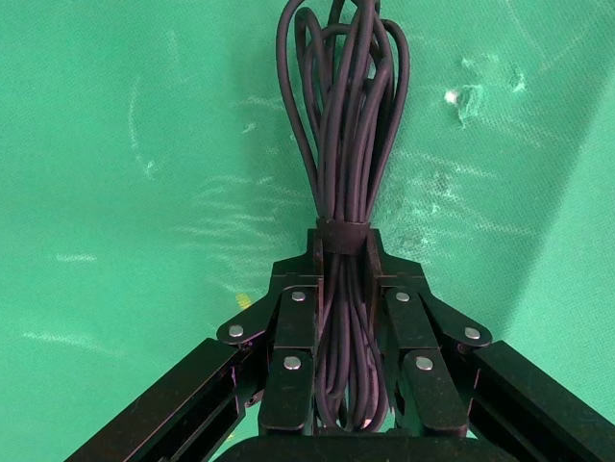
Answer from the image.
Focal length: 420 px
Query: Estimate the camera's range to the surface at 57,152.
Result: 7.1 inches
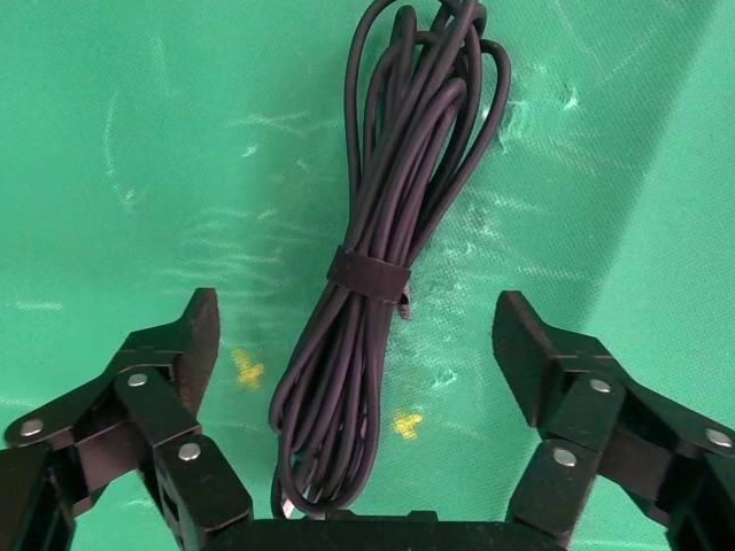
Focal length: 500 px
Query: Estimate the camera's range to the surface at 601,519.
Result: 7.5 inches
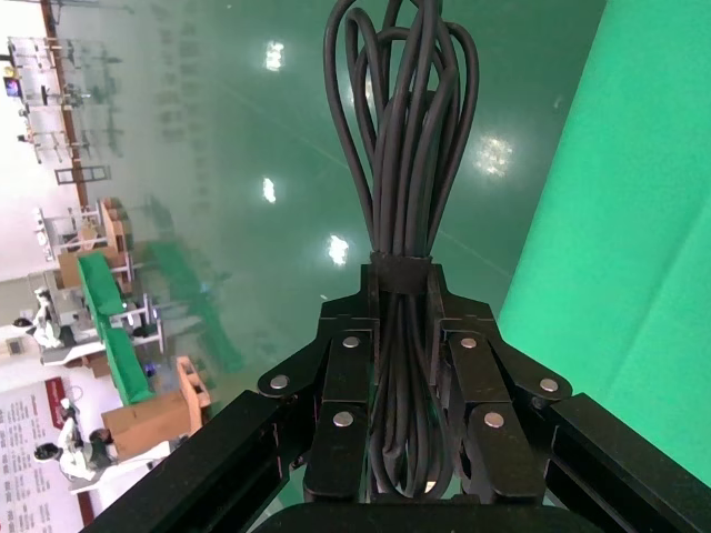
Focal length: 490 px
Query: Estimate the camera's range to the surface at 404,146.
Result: 5.7 inches
